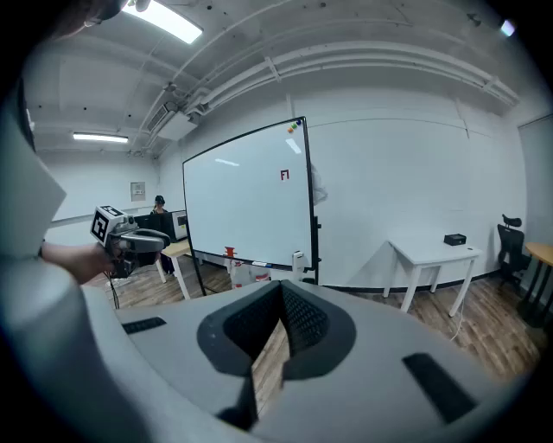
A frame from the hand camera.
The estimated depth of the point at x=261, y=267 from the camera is 182.7 centimeters.
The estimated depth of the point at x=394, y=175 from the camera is 115.9 centimeters.
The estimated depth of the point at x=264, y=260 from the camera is 88.4 centimeters.
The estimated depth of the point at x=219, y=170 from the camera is 92.7 centimeters.
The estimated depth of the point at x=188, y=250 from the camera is 152.4 centimeters.
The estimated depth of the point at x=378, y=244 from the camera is 134.4 centimeters.
